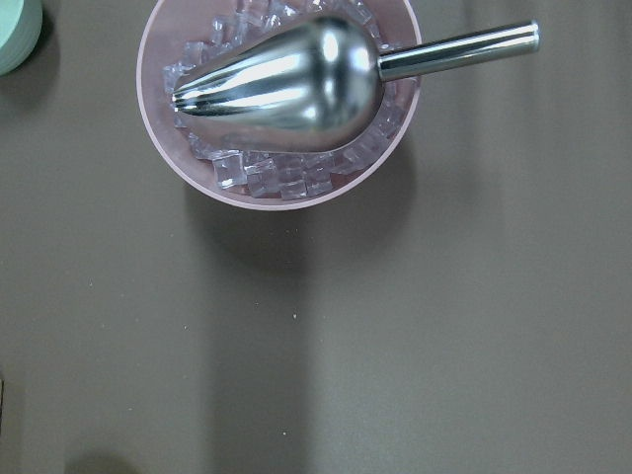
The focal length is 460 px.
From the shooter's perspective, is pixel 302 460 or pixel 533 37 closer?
pixel 533 37

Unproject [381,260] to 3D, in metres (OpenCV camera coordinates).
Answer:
(0.055, 0.021, 0.389)

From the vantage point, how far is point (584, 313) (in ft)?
1.21

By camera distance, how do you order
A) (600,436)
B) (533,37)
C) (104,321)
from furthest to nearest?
(104,321)
(600,436)
(533,37)

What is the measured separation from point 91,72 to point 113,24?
0.05m

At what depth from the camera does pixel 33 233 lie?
424 mm

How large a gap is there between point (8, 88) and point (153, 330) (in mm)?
274

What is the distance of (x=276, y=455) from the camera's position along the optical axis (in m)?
0.39

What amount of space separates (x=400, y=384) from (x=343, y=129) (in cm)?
21.5

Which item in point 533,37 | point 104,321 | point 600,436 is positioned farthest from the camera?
point 104,321

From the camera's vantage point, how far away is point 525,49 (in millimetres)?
265

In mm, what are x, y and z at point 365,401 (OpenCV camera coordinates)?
(41, 139, 382)

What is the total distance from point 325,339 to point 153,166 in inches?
8.63

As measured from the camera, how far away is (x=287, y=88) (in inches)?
11.79

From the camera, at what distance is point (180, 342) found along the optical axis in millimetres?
402

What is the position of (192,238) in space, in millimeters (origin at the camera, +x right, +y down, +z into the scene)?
(-112, 3, 408)

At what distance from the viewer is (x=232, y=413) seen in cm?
39.3

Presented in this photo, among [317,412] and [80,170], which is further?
[80,170]

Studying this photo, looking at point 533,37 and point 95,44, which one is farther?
point 95,44

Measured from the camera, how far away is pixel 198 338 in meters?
0.40

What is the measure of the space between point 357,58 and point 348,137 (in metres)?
0.05

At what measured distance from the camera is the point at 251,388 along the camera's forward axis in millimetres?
393

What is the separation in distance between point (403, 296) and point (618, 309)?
0.17 m
